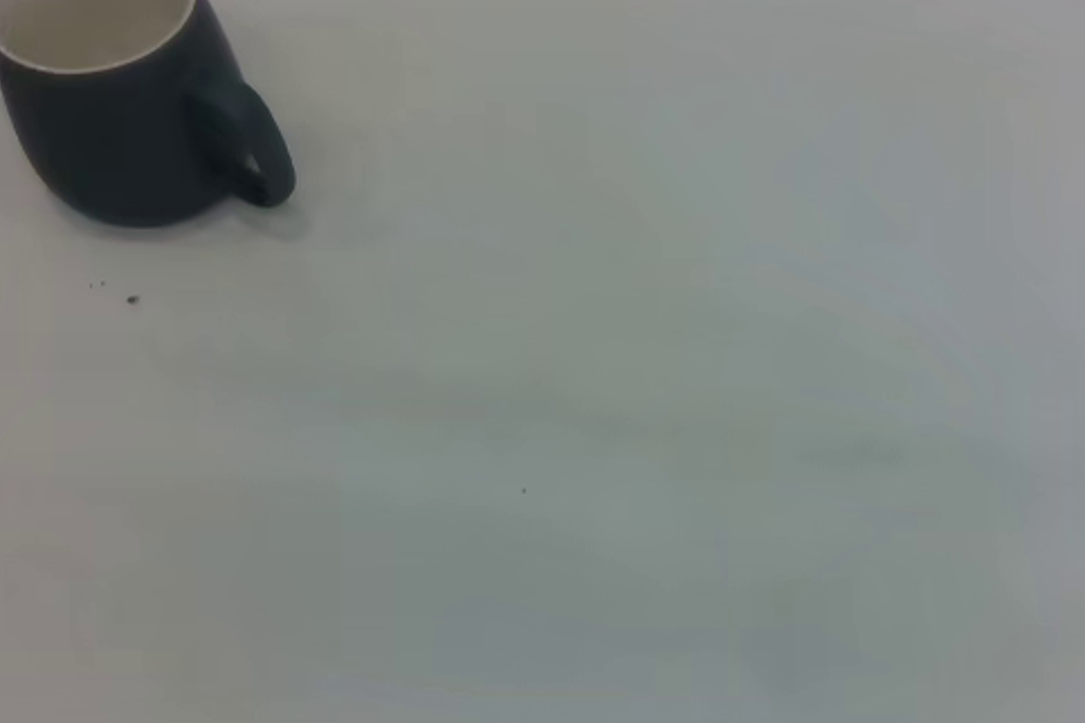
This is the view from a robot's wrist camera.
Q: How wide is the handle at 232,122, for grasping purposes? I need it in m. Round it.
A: Probably around 0.03 m.
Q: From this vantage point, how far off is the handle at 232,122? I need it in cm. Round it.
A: I'd say 54 cm.
